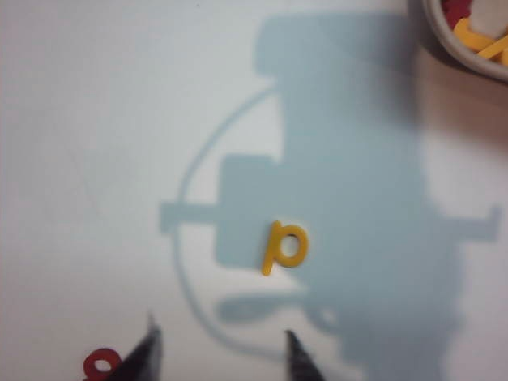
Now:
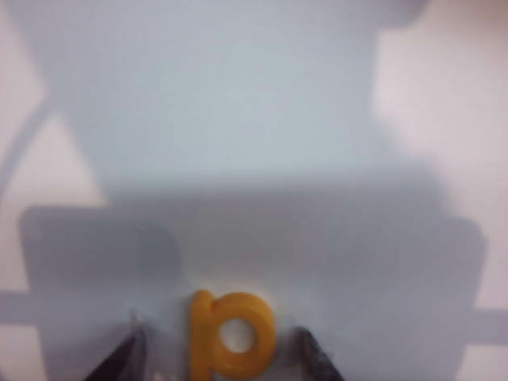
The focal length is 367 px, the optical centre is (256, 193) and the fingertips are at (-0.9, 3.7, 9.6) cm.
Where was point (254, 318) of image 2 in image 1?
[300, 236]
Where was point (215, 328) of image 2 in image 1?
[280, 238]
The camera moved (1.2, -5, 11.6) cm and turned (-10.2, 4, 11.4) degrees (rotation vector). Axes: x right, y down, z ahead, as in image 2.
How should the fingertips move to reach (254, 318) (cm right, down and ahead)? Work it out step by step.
In image 1: (300, 236)
Lens distortion: small
Without the rotation = (300, 236) rotated by (10.2, -4, -11.4) degrees = (275, 164)
Disparity in y = 164 - 318 = -154 px
Pixels from centre = 164 - 193 = -29 px
Depth = (focal length * move down - pixels from centre * move ahead) / disparity = (367 * (-5) - (-29) * 11.6) / (-154) = (-1835 - (-336.4)) / (-154) = -1498.6 / (-154) = 9.7 cm
Right of the camera = (x - centre x) * depth / focal length = (254 - 256) * 9.7 / 367 = -0.1 cm
Down from the camera = (y - centre y) * depth / focal length = (318 - 193) * 9.7 / 367 = 3.3 cm
From the fingertips = (right, down, depth) - fingertips = (-0.1, 3.3, 9.7) - (-0.9, 3.7, 9.6) = (0.8, -0.4, 0.1) cm
Would the fingertips close on that exact spot? yes
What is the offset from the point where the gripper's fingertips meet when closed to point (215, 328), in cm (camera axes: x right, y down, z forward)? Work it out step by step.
In image 1: (280, 238)
Lens distortion: small
Without the rotation = (280, 238) rotated by (10.2, -4, -11.4) degrees = (256, 170)
Disparity in y = 170 - 328 = -158 px
Pixels from centre = 170 - 193 = -23 px
Depth = (focal length * move down - pixels from centre * move ahead) / disparity = (367 * (-5) - (-23) * 11.6) / (-158) = (-1835 - (-266.8)) / (-158) = -1568.2 / (-158) = 9.9 cm
Right of the camera = (x - centre x) * depth / focal length = (215 - 256) * 9.9 / 367 = -1.1 cm
Down from the camera = (y - centre y) * depth / focal length = (328 - 193) * 9.9 / 367 = 3.6 cm
From the fingertips = (right, down, depth) - fingertips = (-1.1, 3.6, 9.9) - (-0.9, 3.7, 9.6) = (-0.2, -0.1, 0.3) cm
Would the fingertips close on that exact spot? yes
